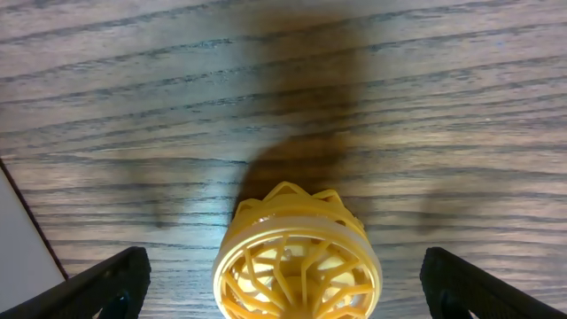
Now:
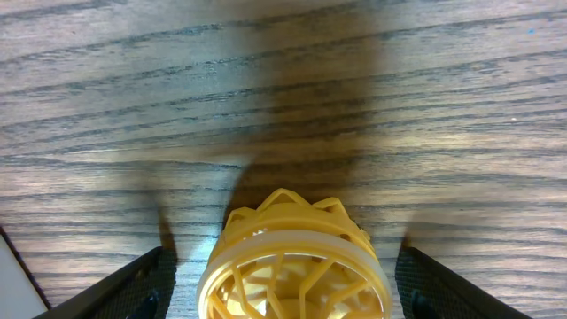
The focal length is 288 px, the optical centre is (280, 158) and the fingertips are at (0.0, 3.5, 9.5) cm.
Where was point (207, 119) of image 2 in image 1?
[219, 120]
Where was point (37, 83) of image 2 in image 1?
[70, 90]
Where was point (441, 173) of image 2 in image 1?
[426, 167]
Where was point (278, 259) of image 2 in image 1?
[283, 241]
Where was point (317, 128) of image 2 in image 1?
[316, 128]
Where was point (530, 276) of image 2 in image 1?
[508, 259]
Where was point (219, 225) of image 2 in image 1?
[228, 215]
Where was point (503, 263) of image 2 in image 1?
[483, 248]
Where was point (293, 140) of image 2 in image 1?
[295, 139]
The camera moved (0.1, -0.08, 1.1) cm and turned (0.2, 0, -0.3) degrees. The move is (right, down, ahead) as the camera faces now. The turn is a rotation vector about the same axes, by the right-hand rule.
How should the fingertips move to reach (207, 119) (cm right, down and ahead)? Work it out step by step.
Same point in image 1: (219, 120)
Lens distortion: small
Corrected for the turn = (219, 120) rotated by (-0.2, 0, 0.3) degrees = (219, 121)
Shift in x = 219 − 207 = 12 px
Pixels from centre = 219 − 280 = -61 px
Depth = (focal length × move right − pixels from centre × move ahead) ÷ shift = (288 × 0.1 − (-61) × 1.1) ÷ 12 = (28.8 − (-67.1)) ÷ 12 = 95.9 ÷ 12 = 8.0 cm
Right of the camera = (x − centre x) × depth ÷ focal length = (207 − 280) × 8.0 ÷ 288 = -2.0 cm
Down from the camera = (y − centre y) × depth ÷ focal length = (119 − 158) × 8.0 ÷ 288 = -1.1 cm
From the fingertips = (right, down, depth) − fingertips = (-2.0, -1.1, 8.0) − (0.0, 3.5, 9.5) = (-2.0, -4.6, -1.5) cm
Between the fingers? no
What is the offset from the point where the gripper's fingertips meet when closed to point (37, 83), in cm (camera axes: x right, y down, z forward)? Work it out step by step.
Same point in image 1: (70, 90)
Lens distortion: small
Corrected for the turn = (70, 90) rotated by (-0.2, 0, 0.3) degrees = (71, 90)
Shift in x = 71 − 37 = 34 px
Pixels from centre = 71 − 280 = -209 px
Depth = (focal length × move right − pixels from centre × move ahead) ÷ shift = (288 × 0.1 − (-209) × 1.1) ÷ 34 = (28.8 − (-229.9)) ÷ 34 = 258.7 ÷ 34 = 7.6 cm
Right of the camera = (x − centre x) × depth ÷ focal length = (37 − 280) × 7.6 ÷ 288 = -6.4 cm
Down from the camera = (y − centre y) × depth ÷ focal length = (83 − 158) × 7.6 ÷ 288 = -2.0 cm
From the fingertips = (right, down, depth) − fingertips = (-6.4, -2.0, 7.6) − (0.0, 3.5, 9.5) = (-6.4, -5.5, -1.9) cm
Between the fingers? no
